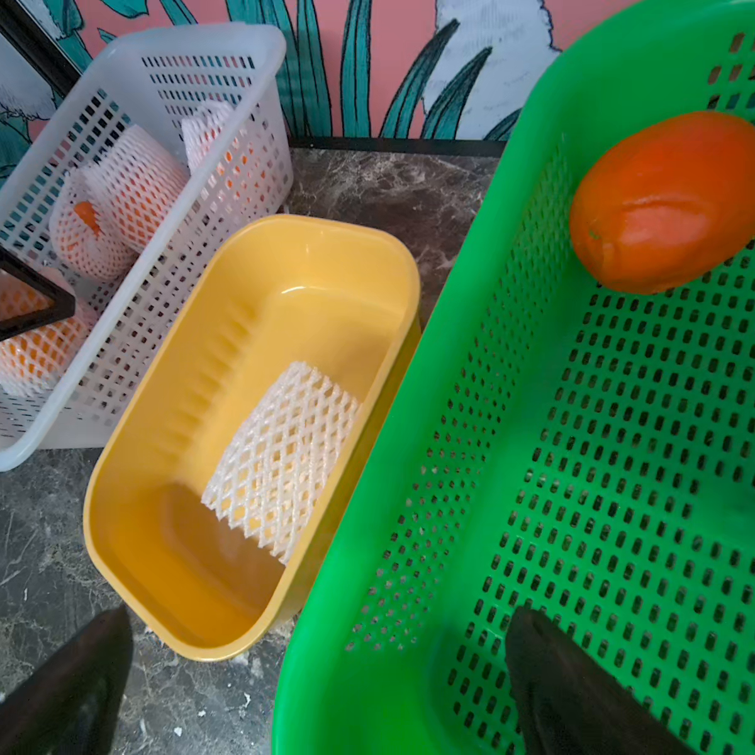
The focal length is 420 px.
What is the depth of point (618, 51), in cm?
19.9
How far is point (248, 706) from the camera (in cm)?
25.6
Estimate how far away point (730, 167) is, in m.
0.179
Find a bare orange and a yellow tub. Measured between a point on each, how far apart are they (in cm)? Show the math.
Bare orange: at (673, 199), depth ≈ 18.6 cm
Yellow tub: at (305, 262), depth ≈ 31.7 cm
Offset in the image plane ≈ 16.5 cm
Depth offset = 31.7 − 18.6 = 13.1 cm
Straight-line distance = √(offset in the image plane² + depth offset²) = √(16.5² + 13.1²) = 21.1 cm
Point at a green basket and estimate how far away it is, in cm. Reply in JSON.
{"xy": [697, 522], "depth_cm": 19.5}
